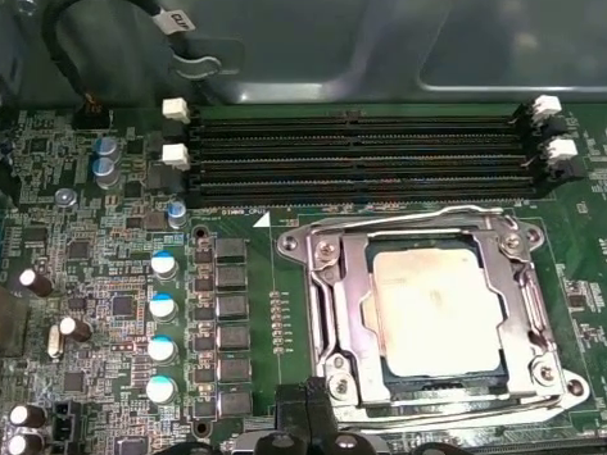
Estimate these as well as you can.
What is the distance between the camera and pixel (585, 154), in mm? Leave out the unit.
=> 221
What is the distance between the camera and pixel (77, 192), in mm? Leave out the unit.
=> 184
What is the distance between the camera and pixel (181, 454), in mm? Leave out the unit.
=> 101
What is the distance between the camera and pixel (502, 263), in mm? Leave out the unit.
=> 188
What is the distance between the camera and pixel (325, 117), in mm? Leave out the unit.
=> 205
What is the distance between the camera and pixel (86, 259), in mm? Leave out the unit.
=> 175
Depth to pixel (599, 103), please. Report lengths in mm. Leave out the unit.
=> 235
Next, the distance between pixel (599, 103) and pixel (585, 154). Report lengths in mm. Leave out the unit.
=> 32
